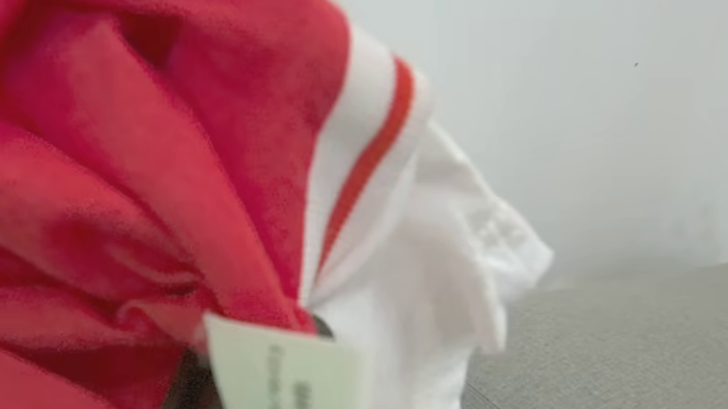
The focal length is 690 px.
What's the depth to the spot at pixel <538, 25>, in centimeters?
89 cm
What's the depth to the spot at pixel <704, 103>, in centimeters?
120 cm
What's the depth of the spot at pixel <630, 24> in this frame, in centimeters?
100 cm
